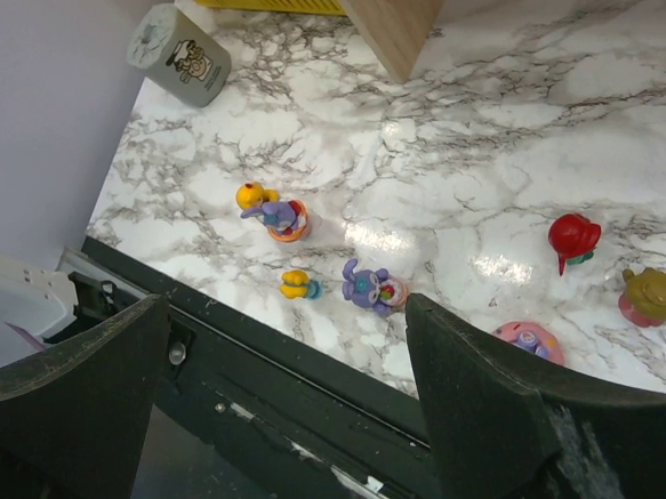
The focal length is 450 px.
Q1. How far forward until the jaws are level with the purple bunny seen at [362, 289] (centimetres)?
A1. 15.7 centimetres

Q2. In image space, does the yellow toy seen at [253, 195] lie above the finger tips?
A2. yes

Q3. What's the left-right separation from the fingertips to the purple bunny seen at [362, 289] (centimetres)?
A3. right 6.2 centimetres

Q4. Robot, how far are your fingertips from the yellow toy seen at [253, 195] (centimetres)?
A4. 39.1 centimetres

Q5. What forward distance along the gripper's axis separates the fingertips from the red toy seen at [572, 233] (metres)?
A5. 0.143 metres

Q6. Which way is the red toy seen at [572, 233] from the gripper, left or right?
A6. right

